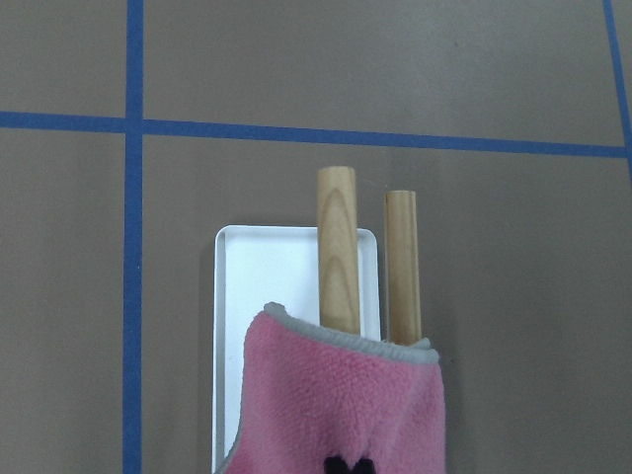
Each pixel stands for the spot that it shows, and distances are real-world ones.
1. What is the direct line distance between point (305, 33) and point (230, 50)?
5.7 cm
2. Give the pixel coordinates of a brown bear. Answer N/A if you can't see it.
N/A
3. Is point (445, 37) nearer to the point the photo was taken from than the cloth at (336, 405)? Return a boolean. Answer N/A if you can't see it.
False
